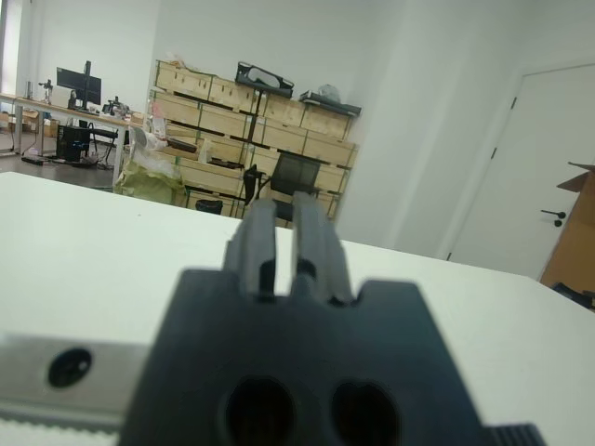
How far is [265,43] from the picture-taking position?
109.47 inches

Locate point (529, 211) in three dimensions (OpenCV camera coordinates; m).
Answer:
(1.602, -0.087, 1.763)

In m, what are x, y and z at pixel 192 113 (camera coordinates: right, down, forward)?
(-0.823, -1.007, 2.484)

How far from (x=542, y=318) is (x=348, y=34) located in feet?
10.339

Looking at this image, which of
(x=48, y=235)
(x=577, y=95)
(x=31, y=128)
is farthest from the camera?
(x=31, y=128)

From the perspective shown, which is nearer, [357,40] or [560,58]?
[560,58]

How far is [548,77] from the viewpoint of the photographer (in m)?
1.809

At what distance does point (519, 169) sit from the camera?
1.903 m

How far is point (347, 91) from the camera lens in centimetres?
292.8

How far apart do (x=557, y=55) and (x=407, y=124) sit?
40.38 inches

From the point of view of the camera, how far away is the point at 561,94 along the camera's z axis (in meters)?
1.691

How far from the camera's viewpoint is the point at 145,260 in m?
0.352

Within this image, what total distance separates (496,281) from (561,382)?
373 millimetres

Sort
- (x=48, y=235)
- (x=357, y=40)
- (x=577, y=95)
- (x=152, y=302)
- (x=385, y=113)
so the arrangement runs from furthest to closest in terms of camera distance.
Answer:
1. (x=357, y=40)
2. (x=385, y=113)
3. (x=577, y=95)
4. (x=48, y=235)
5. (x=152, y=302)

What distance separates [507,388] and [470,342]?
0.246 ft

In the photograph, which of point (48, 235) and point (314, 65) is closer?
point (48, 235)

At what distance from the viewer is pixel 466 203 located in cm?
234.5

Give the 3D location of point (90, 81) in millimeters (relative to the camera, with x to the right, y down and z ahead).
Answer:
(-2114, -1574, 2967)

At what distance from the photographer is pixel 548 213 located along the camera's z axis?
1631 mm

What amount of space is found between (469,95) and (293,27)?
5.877ft

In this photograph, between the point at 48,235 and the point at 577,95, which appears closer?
the point at 48,235

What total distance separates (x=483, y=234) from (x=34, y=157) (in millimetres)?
4509

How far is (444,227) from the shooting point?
7.996 ft
